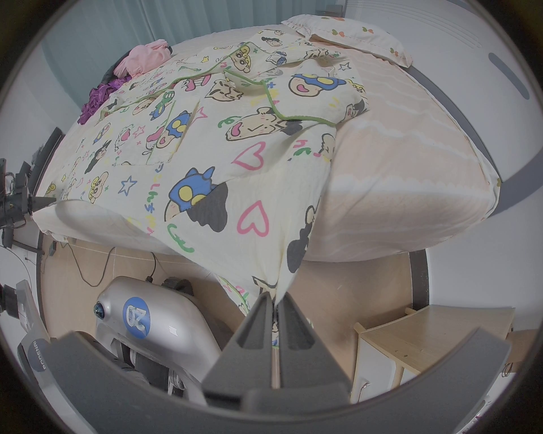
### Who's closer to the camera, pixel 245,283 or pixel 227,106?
pixel 245,283

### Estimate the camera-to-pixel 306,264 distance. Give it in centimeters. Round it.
49

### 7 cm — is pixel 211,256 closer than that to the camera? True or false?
false

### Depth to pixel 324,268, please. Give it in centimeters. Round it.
48

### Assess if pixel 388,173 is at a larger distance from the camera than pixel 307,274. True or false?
false

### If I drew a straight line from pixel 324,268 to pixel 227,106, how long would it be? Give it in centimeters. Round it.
52

